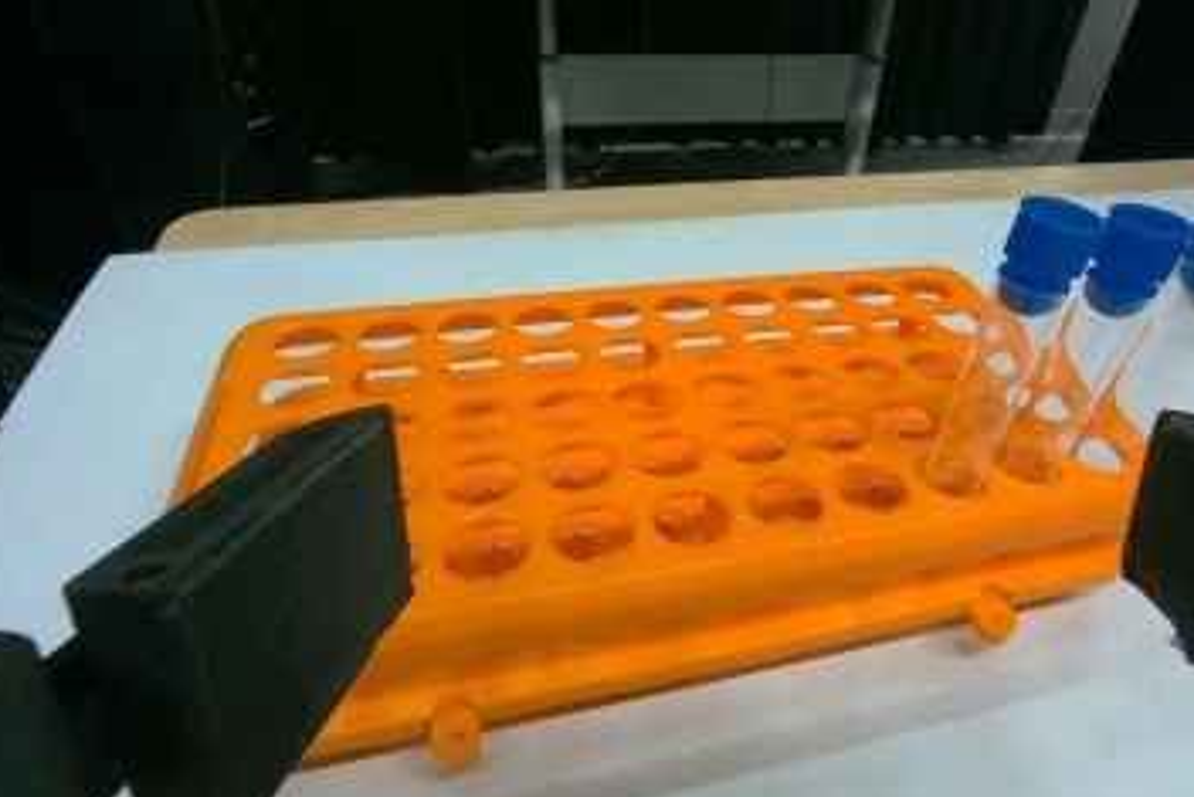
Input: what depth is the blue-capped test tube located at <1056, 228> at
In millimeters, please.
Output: approx. 137 millimeters
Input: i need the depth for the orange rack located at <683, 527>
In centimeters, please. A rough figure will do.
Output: approx. 18 centimeters
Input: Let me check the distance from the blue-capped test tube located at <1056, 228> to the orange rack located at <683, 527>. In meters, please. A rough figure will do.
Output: approx. 0.10 meters
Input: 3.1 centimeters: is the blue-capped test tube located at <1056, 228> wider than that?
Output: no
